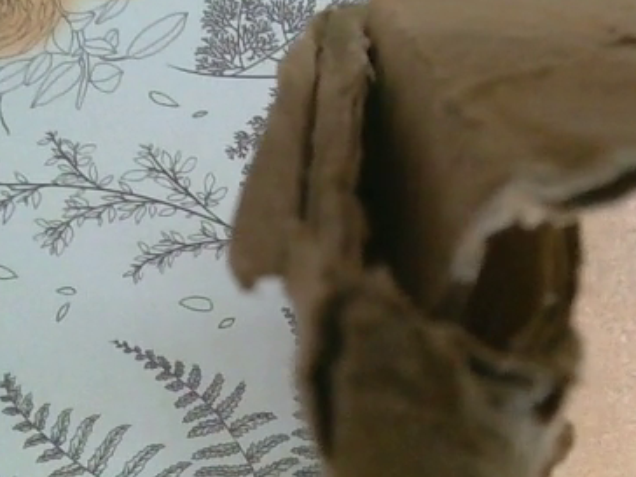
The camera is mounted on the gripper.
Guess how far pixel x=35, y=7 is from the lens. Answer in cm. A rough figure will do. Reply in plain English.
The distance between the lens and pixel x=35, y=7 is 21 centimetres.

Which lies at a shorter distance from the camera: pixel x=32, y=56 or pixel x=32, y=418? Reply in plain English.
Of pixel x=32, y=56 and pixel x=32, y=418, the lower depth value goes to pixel x=32, y=418.

What's the straight distance from pixel x=161, y=275 over to pixel x=32, y=418? Answer in cm. A rough figure will do. Reply in plain English.
From pixel x=161, y=275 to pixel x=32, y=418 it is 5 centimetres.

Say how far pixel x=123, y=165 is from pixel x=4, y=418. Answer in cm. A rough figure will do. Reply in plain English.
The estimated distance from pixel x=4, y=418 to pixel x=123, y=165 is 7 centimetres.

Distance of pixel x=123, y=165 from the lens? Answer in cm. A rough figure will do. Reply in plain English.
Pixel x=123, y=165 has a depth from the camera of 19 centimetres.

In this photo, does pixel x=56, y=89 lie less than 8 centimetres from the point the shot was taken from?
No

